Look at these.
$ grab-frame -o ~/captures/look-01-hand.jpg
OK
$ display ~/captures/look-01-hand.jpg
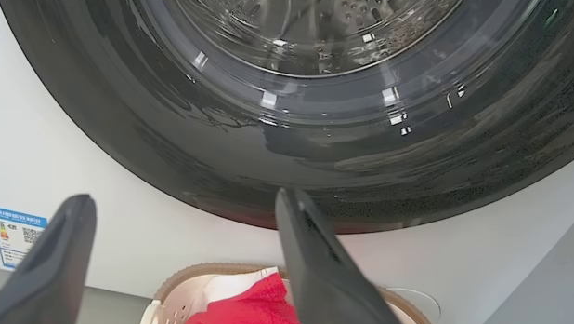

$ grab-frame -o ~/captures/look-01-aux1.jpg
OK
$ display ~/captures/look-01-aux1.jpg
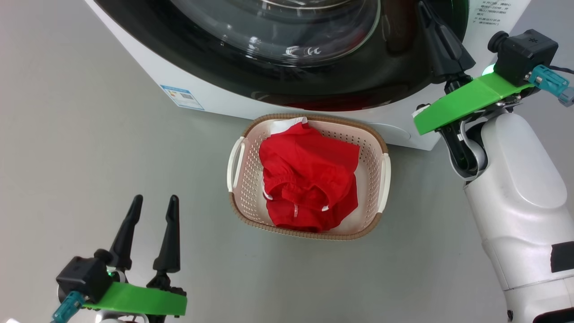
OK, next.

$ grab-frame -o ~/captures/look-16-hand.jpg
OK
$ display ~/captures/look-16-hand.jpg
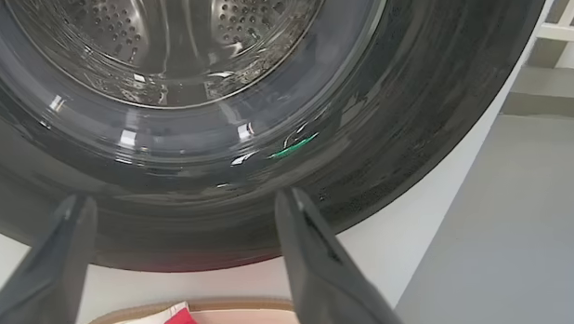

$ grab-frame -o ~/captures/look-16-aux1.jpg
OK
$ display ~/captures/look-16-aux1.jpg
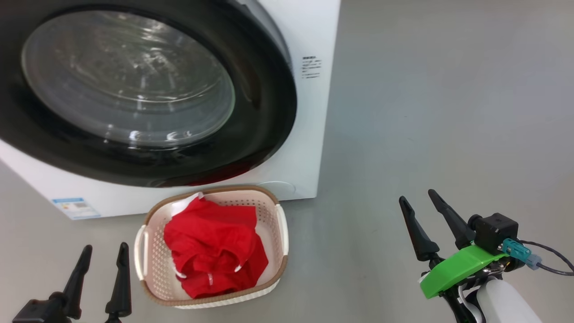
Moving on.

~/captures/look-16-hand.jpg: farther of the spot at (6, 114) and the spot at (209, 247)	The spot at (209, 247)
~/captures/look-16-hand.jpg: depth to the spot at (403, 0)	30.9 cm
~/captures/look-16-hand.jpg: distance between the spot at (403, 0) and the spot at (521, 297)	62.4 cm
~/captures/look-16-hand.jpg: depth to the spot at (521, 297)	77.8 cm
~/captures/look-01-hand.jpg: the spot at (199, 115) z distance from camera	35.4 cm
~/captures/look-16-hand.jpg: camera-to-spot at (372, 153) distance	36.4 cm
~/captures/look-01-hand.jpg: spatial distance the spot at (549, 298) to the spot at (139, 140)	67.1 cm
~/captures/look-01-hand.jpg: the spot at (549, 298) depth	75.2 cm
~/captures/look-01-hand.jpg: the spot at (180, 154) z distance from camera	36.0 cm
